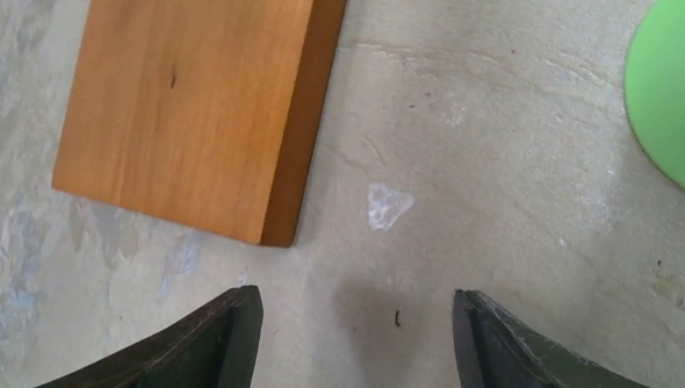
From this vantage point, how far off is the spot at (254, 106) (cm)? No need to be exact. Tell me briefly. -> Measured from the camera, the spot at (254, 106) is 18 centimeters away.
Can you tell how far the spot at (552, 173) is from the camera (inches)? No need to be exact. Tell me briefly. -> Relative to the camera, the spot at (552, 173) sits at a depth of 6 inches.
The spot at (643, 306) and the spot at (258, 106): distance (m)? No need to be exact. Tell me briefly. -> distance from the spot at (643, 306) to the spot at (258, 106) is roughly 0.14 meters
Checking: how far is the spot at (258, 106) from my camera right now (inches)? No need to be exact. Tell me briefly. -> The camera sees the spot at (258, 106) at a depth of 7 inches.
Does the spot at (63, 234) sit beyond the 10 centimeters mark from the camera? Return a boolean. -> True
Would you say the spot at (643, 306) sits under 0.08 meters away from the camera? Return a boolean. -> False
